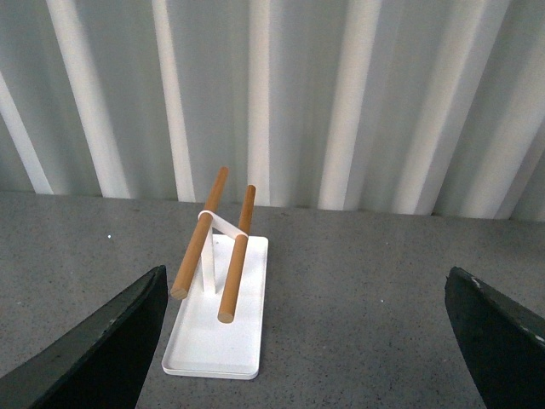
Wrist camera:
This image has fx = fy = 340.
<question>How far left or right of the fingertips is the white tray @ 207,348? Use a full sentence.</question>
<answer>To line the gripper up with the white tray @ 207,348, it needs to move 0.09 meters to the left.</answer>
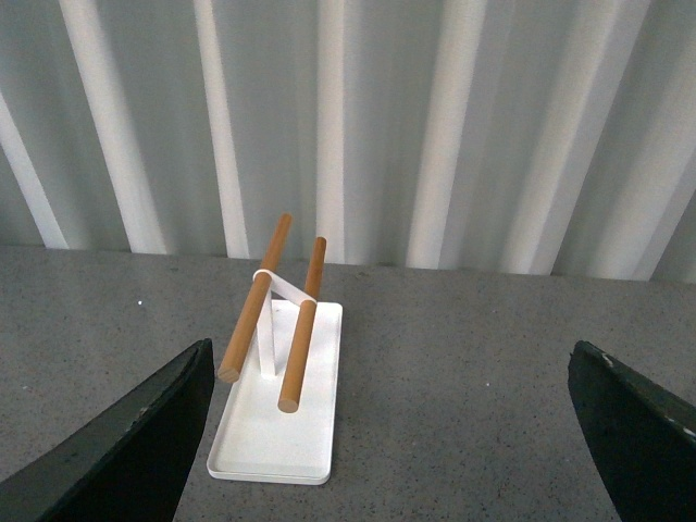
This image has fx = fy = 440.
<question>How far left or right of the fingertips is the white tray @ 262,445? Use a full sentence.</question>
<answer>To line the gripper up with the white tray @ 262,445, it needs to move 0.09 meters to the left.</answer>
